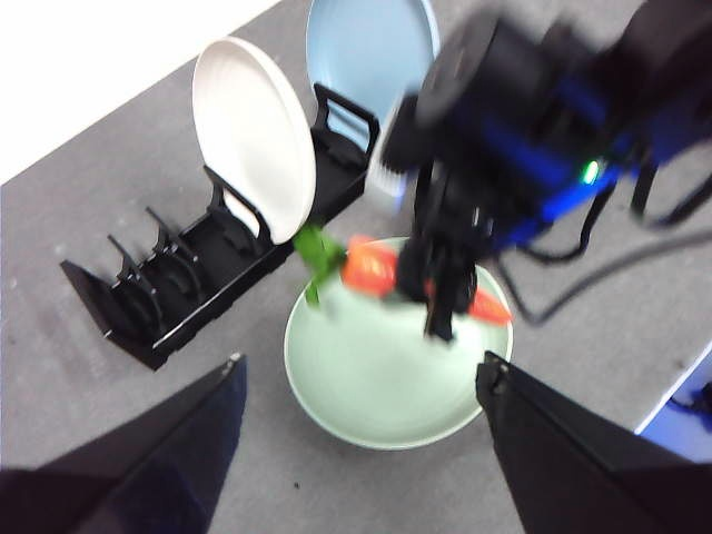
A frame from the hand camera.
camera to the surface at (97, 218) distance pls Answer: 643 millimetres
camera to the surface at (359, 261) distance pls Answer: 330 millimetres
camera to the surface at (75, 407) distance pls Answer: 496 millimetres
